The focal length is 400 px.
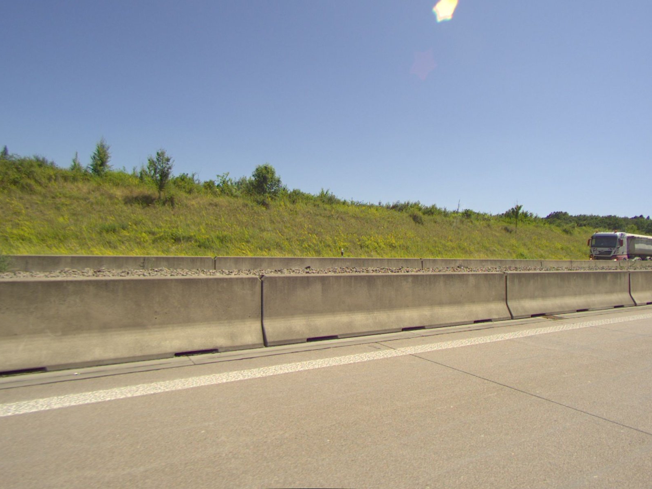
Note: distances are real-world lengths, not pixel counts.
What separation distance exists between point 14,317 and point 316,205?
120ft

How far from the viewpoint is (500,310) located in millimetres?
9077

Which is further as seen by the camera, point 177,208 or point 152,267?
point 177,208

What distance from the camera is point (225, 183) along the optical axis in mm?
37186

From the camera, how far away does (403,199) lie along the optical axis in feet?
243

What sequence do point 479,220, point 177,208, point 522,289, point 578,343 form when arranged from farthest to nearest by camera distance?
point 479,220 → point 177,208 → point 522,289 → point 578,343

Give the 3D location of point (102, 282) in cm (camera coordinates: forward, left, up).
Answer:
(490, 278, -45)

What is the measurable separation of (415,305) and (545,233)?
62.2 m

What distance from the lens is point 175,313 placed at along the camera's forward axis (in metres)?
5.37

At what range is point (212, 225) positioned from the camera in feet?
101

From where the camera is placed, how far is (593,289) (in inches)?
452

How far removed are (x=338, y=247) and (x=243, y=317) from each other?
28636 mm

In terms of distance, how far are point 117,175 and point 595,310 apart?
33.1 metres

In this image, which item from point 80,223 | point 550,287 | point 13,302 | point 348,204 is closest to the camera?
point 13,302

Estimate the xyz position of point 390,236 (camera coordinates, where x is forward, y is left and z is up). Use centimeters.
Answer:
(3942, -628, 70)

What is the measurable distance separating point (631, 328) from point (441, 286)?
3734 mm

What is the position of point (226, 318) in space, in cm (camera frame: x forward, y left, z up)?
(576, 144, -103)

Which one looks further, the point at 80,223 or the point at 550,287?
the point at 80,223

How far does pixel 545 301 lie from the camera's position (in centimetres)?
1011

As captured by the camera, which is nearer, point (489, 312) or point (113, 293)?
point (113, 293)

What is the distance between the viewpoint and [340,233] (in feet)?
122

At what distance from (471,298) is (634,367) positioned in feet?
11.3

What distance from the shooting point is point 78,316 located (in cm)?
478
